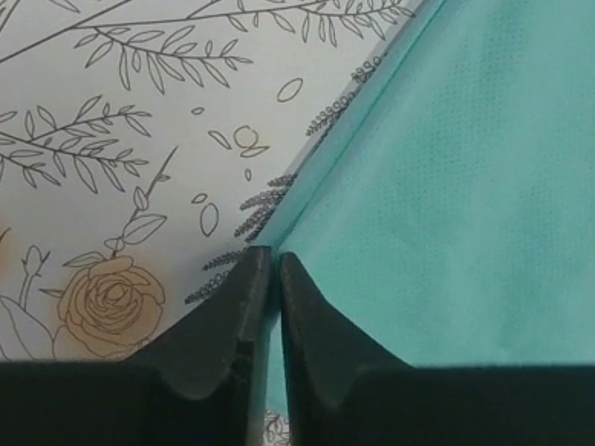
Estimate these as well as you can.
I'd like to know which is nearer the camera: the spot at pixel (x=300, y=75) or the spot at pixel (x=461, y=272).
The spot at pixel (x=300, y=75).
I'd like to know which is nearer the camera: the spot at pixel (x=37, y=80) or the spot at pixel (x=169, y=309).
The spot at pixel (x=37, y=80).
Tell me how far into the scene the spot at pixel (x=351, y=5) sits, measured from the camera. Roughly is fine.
150 millimeters.
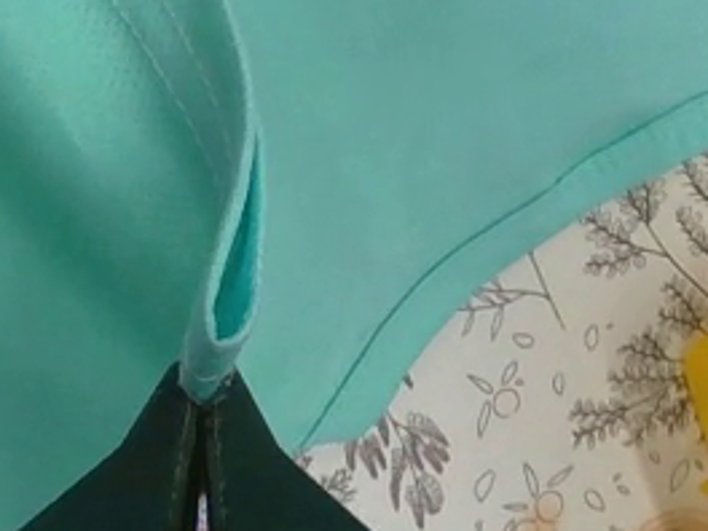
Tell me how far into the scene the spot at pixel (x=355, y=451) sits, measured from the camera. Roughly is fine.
276 millimeters.
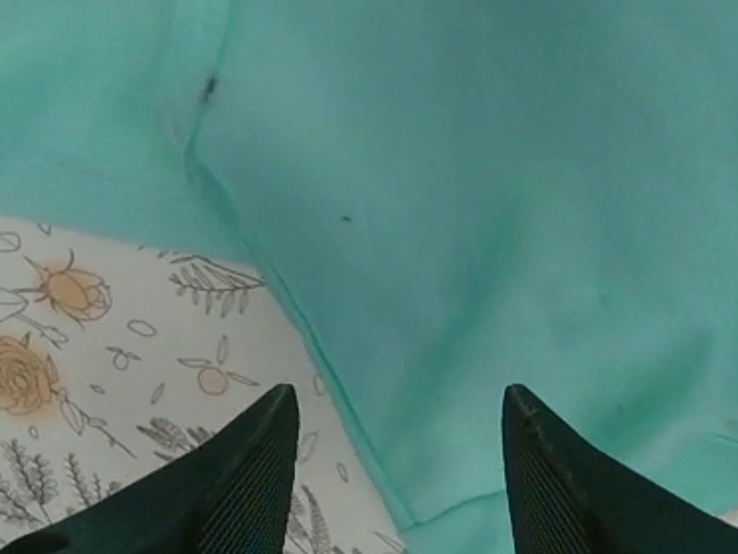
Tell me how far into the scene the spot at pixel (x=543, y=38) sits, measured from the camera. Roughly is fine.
172 millimeters.
